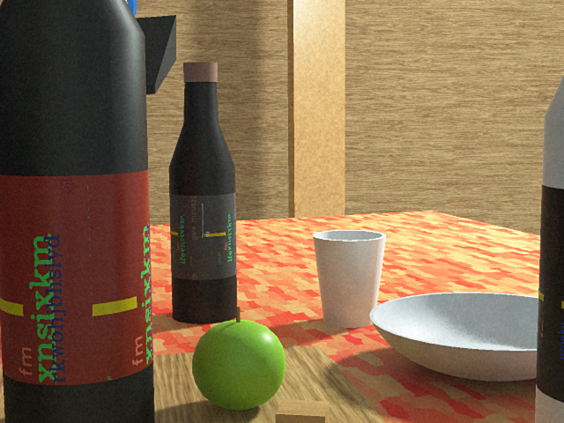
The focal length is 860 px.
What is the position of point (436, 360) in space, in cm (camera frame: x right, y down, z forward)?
(10.4, 10.0, 57.7)

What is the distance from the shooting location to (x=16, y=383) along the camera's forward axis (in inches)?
18.96

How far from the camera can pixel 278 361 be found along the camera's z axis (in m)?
0.534

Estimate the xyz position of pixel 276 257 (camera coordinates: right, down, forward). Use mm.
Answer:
(-7, 59, 1097)

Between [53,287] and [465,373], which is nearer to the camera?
[53,287]

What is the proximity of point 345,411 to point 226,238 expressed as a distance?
26.3 cm

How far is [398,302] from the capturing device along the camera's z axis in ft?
2.277

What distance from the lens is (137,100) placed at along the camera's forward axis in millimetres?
483

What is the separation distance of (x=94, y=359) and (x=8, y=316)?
0.180 ft

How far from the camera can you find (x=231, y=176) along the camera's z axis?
2.514ft

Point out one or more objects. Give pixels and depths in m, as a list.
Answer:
- bowl [464, 329]: 0.699 m
- bottle [203, 207]: 0.752 m
- cup [349, 275]: 0.737 m

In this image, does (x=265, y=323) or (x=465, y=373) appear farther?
(x=265, y=323)

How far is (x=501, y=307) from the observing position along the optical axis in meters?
0.708

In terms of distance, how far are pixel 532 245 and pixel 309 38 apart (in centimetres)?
149.2

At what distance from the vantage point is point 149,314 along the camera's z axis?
0.506 meters

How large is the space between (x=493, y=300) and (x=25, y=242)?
1.326ft

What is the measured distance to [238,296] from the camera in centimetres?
87.5

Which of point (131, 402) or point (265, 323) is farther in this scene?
point (265, 323)
